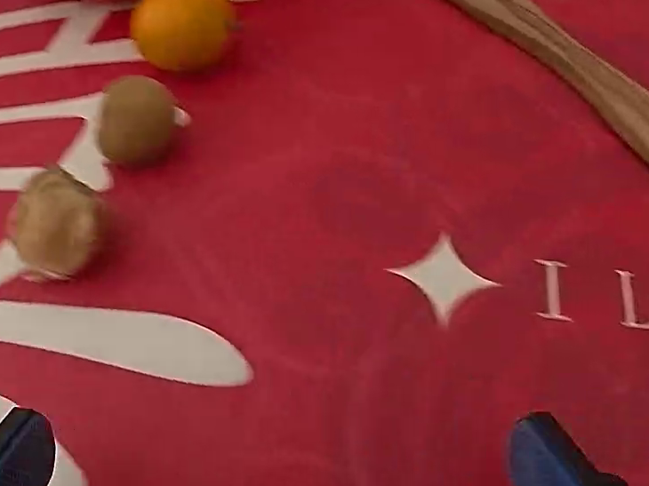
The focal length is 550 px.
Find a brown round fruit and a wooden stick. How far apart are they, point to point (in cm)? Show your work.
Brown round fruit: at (137, 107), depth: about 15.4 cm
Wooden stick: at (636, 115), depth: about 16.1 cm
Gap across the image: about 16.9 cm
Depth gap = 16.1 - 15.4 = 0.7 cm
Distance = sqrt(gap across the image^2 + depth gap^2) = sqrt(16.9^2 + 0.7^2) = 16.9 cm
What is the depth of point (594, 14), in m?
0.206
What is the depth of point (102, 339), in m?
0.140
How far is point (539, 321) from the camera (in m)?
0.135
